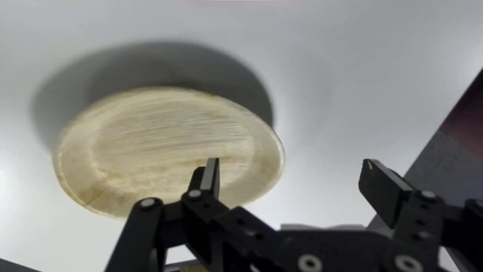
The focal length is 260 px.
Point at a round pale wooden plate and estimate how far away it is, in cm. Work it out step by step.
Pixel: (148, 133)
Edge pixels: (53, 161), (278, 138)
Span in the image = √((278 − 53)² + (161 − 138)²) = 226 px
Physical span ≈ 22.9 cm
Depth = focal length × physical span ÷ span in the image = 260 × 22.9 ÷ 226 = 26.3 cm
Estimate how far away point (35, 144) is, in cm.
27.1
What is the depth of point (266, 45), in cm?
22.4
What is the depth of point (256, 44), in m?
0.221
